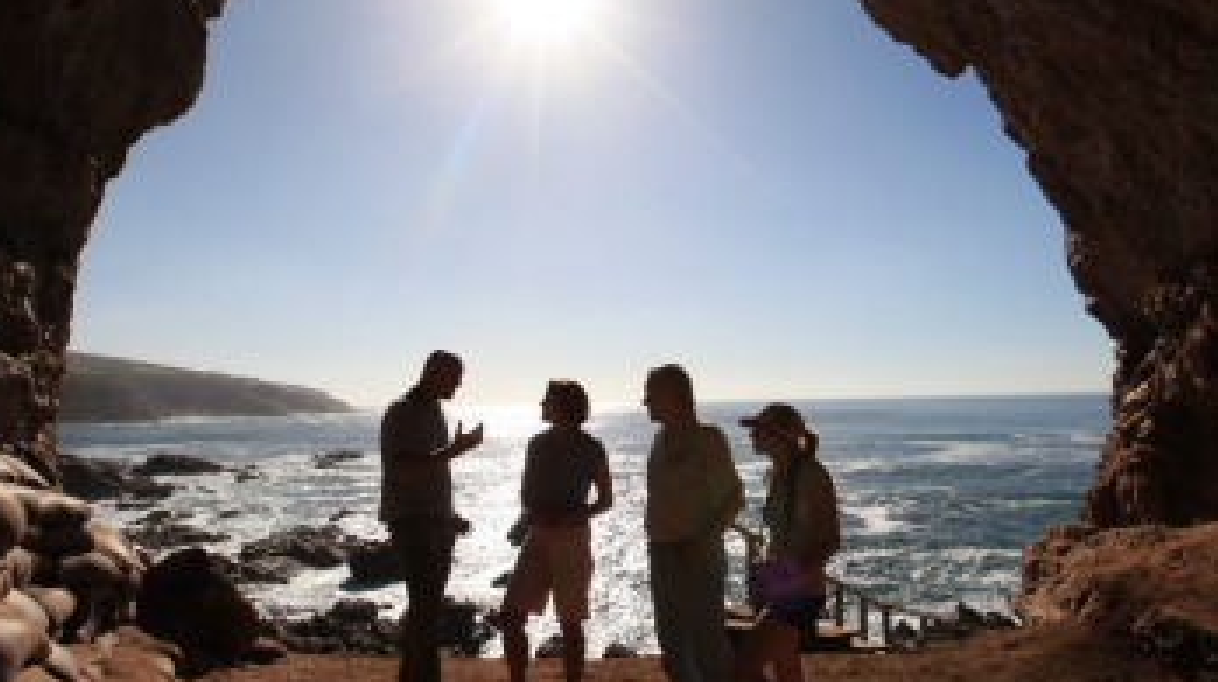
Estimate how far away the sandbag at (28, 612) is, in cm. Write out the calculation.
Opposite edges: (6, 592), (54, 630)
True size ≈ 28.8 cm
Apparent size = √((54 − 6)² + (630 − 592)²) = 61 px
Focal length ≈ 1030 px
Depth = focal length × true size / apparent size = 1030 × 28.8 / 61 = 486.3 cm
